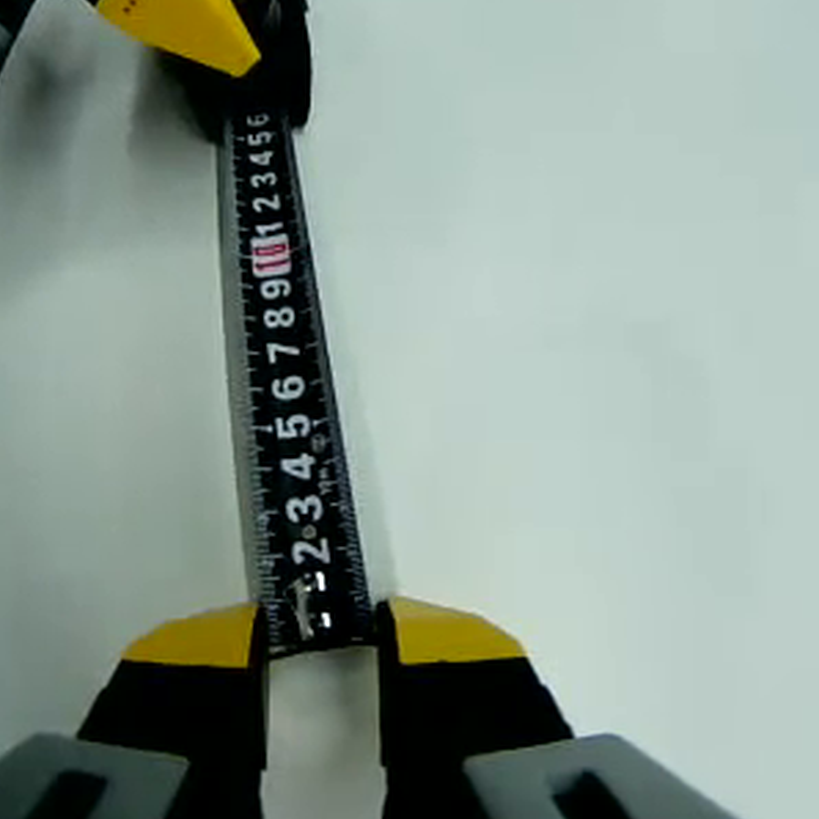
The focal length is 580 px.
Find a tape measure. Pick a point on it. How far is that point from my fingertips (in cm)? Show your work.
Where the fingertips would meet: at (344, 597), depth ≈ 12.5 cm
Tape measure: at (303, 545), depth ≈ 11.7 cm
Ahead = object depth − fingertip depth = 11.7 − 12.5 = -0.8 cm
Right of the fingertips ≈ -0.9 cm
Down from the fingertips ≈ -1.7 cm
Total distance = √(ahead² + right² + down²) = √((-0.8)² + (-0.9)² + (-1.7)²) = 2.1 cm
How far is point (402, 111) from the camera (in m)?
0.201
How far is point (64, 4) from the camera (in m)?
0.275
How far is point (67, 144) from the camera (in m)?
0.210
